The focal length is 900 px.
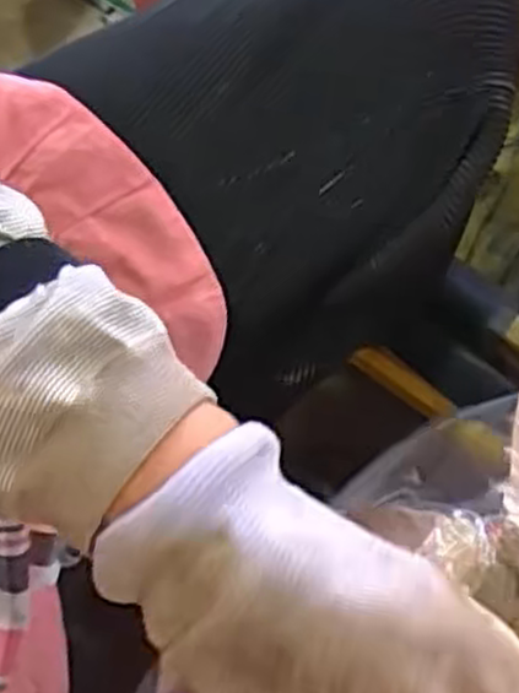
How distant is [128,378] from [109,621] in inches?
15.86

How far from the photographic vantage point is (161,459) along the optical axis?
0.28 meters

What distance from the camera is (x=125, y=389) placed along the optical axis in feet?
0.96

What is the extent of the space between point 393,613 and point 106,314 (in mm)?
121

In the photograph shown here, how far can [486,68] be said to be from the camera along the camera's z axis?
1.289ft

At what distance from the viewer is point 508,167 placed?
0.81 metres

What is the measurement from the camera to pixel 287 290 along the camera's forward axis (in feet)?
1.41

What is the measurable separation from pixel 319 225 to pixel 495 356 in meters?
0.20

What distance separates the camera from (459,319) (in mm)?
551

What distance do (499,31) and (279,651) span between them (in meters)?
0.29

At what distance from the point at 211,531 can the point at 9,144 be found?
8.67 inches

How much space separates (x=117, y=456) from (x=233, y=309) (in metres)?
0.15

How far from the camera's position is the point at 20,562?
1.414 feet

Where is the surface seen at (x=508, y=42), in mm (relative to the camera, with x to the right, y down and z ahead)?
(117, -142, 400)

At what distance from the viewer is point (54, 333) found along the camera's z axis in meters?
0.28

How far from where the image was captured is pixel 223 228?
0.41m

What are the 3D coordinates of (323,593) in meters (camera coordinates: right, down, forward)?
(0.017, 0.061, 0.249)

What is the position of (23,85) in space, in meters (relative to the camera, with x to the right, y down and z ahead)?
(-0.109, -0.120, 0.410)
